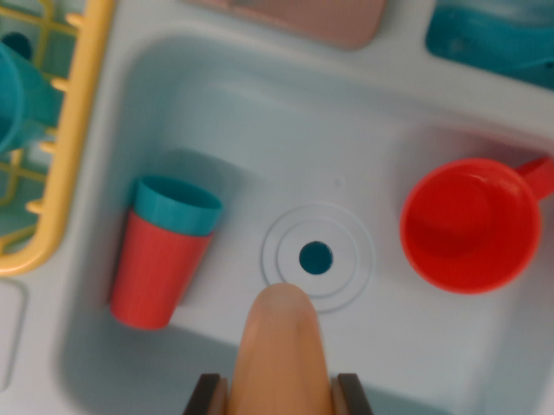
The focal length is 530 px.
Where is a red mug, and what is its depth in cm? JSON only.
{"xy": [469, 225], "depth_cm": 26.5}
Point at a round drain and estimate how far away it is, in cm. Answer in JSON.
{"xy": [316, 258], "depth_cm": 28.0}
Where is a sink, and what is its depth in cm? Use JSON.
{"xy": [260, 130], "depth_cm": 27.0}
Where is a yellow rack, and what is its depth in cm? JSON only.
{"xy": [74, 138], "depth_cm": 20.8}
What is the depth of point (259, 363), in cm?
13.4
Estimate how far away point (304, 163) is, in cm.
27.2
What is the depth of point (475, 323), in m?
0.276
